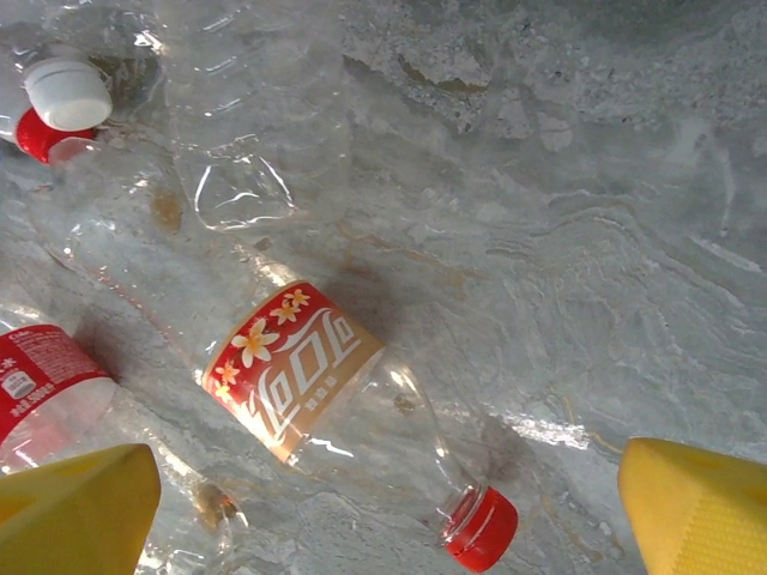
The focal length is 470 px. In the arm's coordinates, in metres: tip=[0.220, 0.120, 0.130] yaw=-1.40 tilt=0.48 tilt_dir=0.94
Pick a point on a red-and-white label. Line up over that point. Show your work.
Red-and-white label: pixel (41, 359)
Going straight down, the gripper lands at: (479, 341)
Offset right in the picture ~ -0.217 m
Offset up in the picture ~ -0.014 m
Picture right, in the arm's axes = (cos(yaw), sin(yaw)) = (cos(-1.40), sin(-1.40)) = (0.170, -0.985)
Picture up, in the arm's axes = (-sin(yaw), cos(yaw)) = (0.985, 0.170)
Move = offset right * picture right + offset up * picture up = -0.217 * (0.170, -0.985) + (-0.014) * (0.985, 0.170) = (-0.051, 0.211) m
Goal = tip + move = (0.220, 0.120) + (-0.051, 0.211) = (0.169, 0.331) m
Length of the move = sqrt((-0.051)**2 + 0.211**2) = 0.217 m
Lined up before the move (within 0.02 m)? 0.217 >= 0.02, so no
